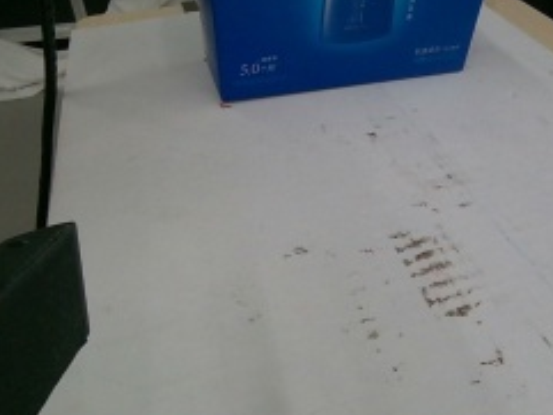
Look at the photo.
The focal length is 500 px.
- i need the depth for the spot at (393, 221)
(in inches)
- 13.5 inches
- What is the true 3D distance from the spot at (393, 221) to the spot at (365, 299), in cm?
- 7.1 centimeters
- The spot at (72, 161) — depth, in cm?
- 39.8 centimeters
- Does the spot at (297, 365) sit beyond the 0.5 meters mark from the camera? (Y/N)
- N
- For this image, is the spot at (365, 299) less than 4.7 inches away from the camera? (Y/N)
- N
